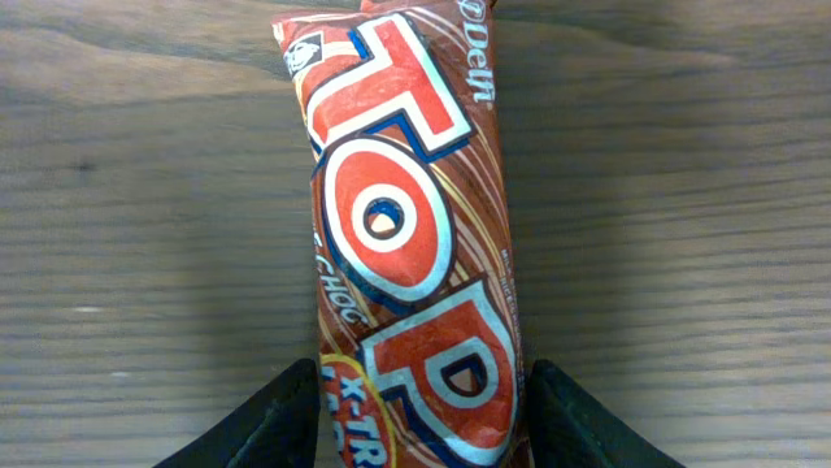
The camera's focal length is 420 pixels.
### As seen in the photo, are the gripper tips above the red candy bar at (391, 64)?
No.

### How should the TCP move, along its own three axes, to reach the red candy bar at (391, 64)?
Left: 0.004 m, up: 0.066 m, forward: 0.015 m.

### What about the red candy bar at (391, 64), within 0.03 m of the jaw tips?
No.

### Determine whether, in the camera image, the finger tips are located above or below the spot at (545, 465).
Above.

